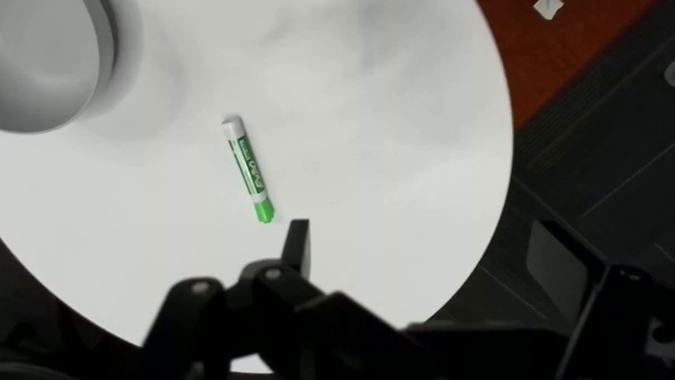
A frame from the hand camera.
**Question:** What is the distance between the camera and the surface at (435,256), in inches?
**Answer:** Approximately 19.1 in.

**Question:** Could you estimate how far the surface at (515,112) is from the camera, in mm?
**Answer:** Approximately 1154 mm.

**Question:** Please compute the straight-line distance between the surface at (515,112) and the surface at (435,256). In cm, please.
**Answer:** Approximately 83.0 cm.

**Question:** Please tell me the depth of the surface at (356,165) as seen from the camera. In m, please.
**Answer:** Approximately 0.438 m.

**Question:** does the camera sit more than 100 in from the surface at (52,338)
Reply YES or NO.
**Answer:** NO.

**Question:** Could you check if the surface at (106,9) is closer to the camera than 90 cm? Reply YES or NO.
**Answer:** YES.

